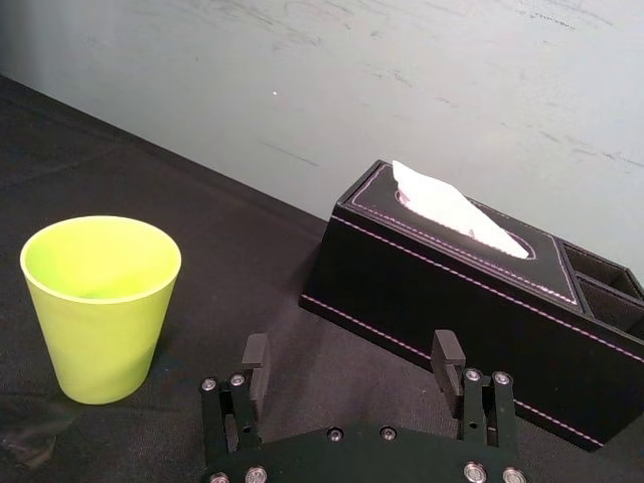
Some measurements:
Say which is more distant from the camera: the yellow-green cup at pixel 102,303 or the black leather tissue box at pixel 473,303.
The black leather tissue box.
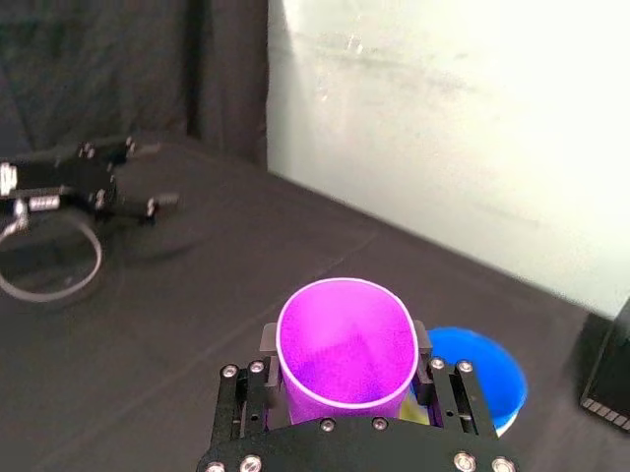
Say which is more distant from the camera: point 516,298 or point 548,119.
Point 548,119.
